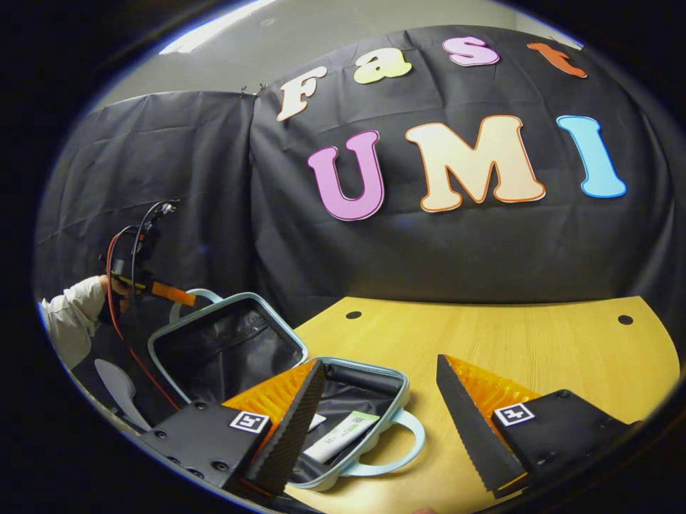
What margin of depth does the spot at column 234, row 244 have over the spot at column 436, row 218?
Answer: 34.3 centimeters.
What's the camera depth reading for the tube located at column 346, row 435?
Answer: 25.2 centimeters.
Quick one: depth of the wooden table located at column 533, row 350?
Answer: 33.4 centimeters.
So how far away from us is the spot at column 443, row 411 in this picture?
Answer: 28.2 centimeters.
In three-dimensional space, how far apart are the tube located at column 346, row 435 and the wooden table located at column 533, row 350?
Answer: 43.6 centimeters.
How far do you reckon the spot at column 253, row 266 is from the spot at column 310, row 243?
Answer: 34.1 centimeters.
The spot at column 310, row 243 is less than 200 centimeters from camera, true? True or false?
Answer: True.
